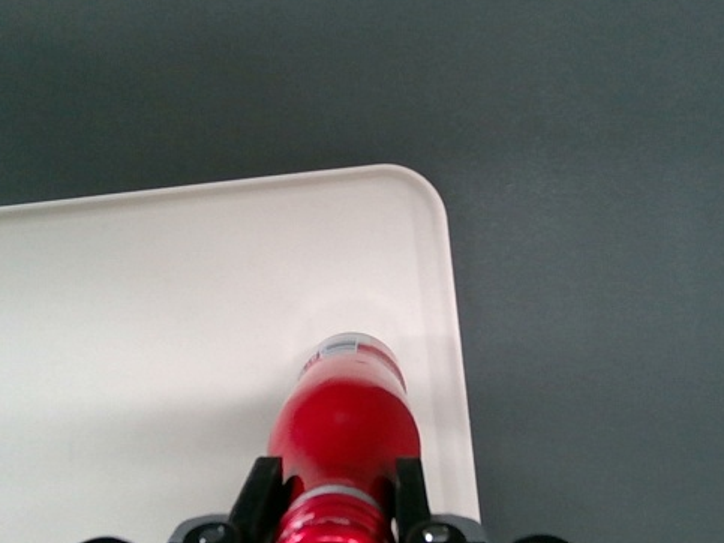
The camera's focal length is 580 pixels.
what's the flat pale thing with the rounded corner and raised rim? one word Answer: Tray
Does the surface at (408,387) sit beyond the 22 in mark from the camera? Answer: no
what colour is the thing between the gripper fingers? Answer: Mostly red
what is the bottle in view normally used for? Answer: It's normally used to hold liquids such as drinks.
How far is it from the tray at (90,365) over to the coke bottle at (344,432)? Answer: Best guess: 9.0 in.
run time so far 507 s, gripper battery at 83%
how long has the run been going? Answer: The run has been going for 507 s.
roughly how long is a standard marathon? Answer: A standard marathon is about 42.2 km long.
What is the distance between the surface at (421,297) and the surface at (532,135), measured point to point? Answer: The distance is about 4.5 in.
